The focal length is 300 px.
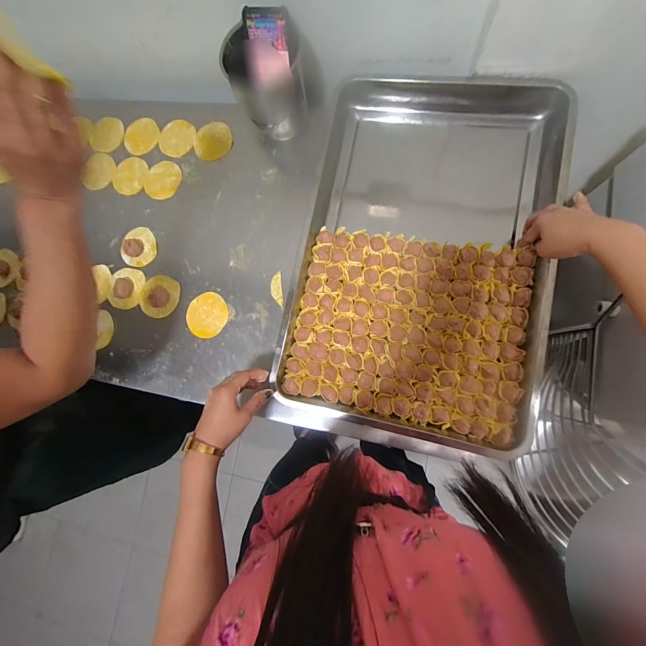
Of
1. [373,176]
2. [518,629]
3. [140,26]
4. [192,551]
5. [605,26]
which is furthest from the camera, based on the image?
[373,176]

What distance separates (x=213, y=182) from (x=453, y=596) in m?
0.681

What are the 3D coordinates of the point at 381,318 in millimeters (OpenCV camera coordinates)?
(95, -7, 490)

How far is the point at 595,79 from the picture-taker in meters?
0.464

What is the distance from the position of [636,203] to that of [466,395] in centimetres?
39.9

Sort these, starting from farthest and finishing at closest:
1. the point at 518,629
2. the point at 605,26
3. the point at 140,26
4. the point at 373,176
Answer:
the point at 373,176, the point at 140,26, the point at 605,26, the point at 518,629

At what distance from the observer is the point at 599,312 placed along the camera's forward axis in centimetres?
47.9

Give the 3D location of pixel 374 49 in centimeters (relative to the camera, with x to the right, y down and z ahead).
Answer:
(8.7, -45.7, 50.5)

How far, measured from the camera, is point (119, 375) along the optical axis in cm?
58.1

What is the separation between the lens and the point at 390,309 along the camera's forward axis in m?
0.490

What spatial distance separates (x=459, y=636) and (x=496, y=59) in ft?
2.218

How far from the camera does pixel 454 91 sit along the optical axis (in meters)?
0.521

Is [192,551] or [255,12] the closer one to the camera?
[192,551]

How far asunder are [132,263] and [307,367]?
0.409 meters

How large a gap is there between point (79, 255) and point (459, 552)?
0.494 metres

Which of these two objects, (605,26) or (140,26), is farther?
(140,26)

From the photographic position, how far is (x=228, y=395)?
411 millimetres

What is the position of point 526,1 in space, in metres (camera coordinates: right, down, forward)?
(0.266, -0.422, 0.395)

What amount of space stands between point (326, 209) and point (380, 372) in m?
0.308

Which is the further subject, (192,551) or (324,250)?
(324,250)

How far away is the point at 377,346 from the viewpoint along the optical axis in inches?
19.06

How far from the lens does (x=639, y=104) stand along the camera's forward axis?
48.9cm

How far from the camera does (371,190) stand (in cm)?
89.0
